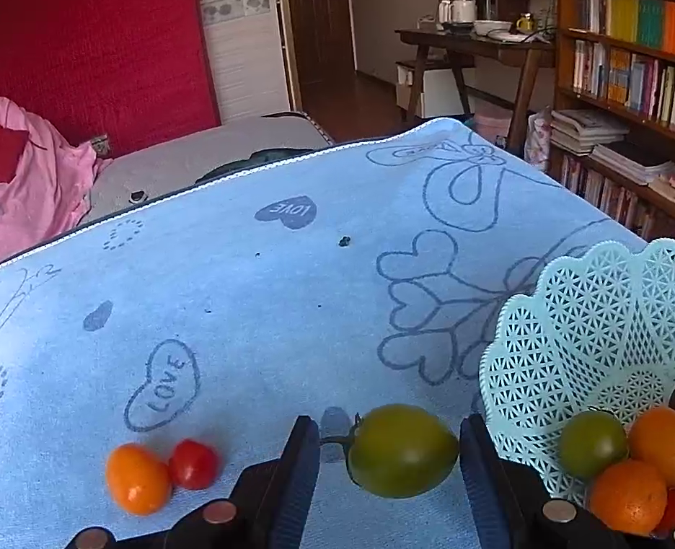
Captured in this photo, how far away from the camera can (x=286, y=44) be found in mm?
3104

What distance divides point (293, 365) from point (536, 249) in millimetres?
222

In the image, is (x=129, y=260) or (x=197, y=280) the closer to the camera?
(x=197, y=280)

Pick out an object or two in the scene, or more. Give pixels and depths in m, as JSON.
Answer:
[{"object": "orange tomato", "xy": [138, 478], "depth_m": 0.196}, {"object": "blue towel-covered counter", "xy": [265, 300], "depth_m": 0.343}, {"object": "red cherry tomato", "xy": [194, 464], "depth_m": 0.208}]

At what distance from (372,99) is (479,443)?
414.3 cm

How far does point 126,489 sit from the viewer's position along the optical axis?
19.3 centimetres

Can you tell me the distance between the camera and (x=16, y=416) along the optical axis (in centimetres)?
26.6

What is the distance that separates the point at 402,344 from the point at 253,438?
112 millimetres

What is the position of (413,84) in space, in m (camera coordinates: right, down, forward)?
(0.461, -1.241, 2.664)

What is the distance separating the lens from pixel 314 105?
12.844 ft

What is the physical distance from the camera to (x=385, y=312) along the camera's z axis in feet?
1.022

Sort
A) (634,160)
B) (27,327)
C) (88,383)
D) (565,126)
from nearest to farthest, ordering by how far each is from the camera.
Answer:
(88,383)
(27,327)
(634,160)
(565,126)

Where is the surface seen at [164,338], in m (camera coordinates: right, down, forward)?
(-0.135, 0.047, 0.322)

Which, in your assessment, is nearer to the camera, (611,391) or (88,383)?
(611,391)

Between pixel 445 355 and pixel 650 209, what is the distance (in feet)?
4.921

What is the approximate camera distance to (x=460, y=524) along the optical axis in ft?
0.597

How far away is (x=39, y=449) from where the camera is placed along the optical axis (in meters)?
0.242

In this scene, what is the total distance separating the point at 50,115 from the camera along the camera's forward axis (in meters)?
2.479
